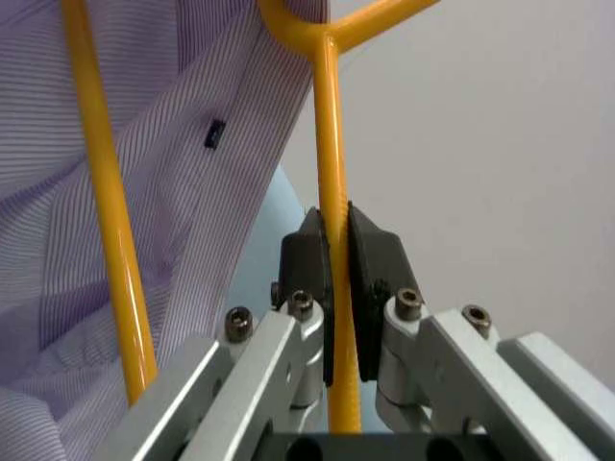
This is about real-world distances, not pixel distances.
- Straight-line distance, point 544,284 to point 484,41?
- Approx. 12.4 inches.
- Let me know the depth of point 454,257.
- Approx. 19.9 inches.
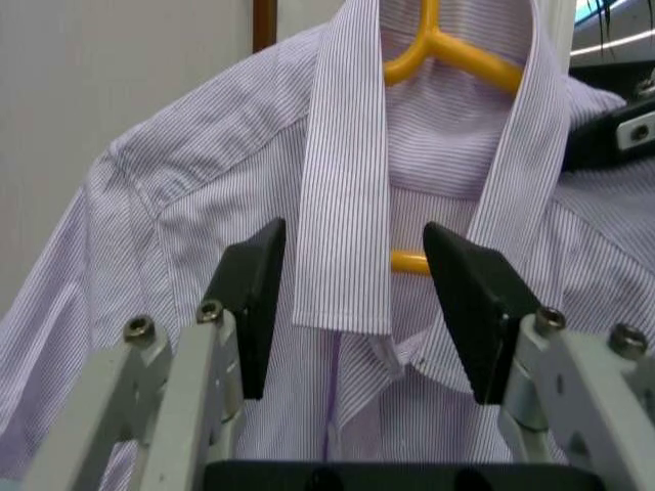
- Let me know the depth of point 114,133.
- Approx. 19.2 inches.
